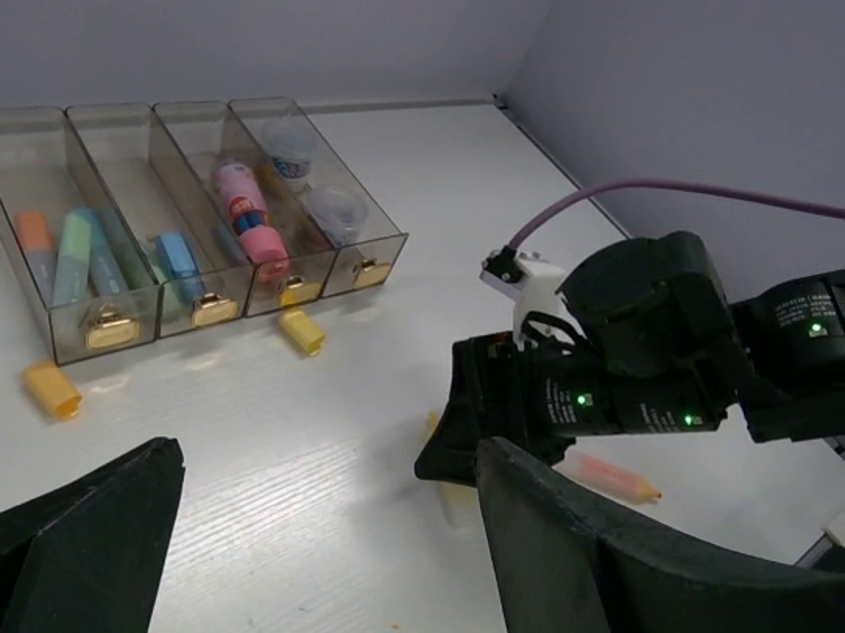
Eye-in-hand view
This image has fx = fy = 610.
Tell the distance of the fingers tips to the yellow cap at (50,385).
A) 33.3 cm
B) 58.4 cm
A) 33.3 cm
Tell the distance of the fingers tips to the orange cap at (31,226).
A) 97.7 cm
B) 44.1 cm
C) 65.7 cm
B) 44.1 cm
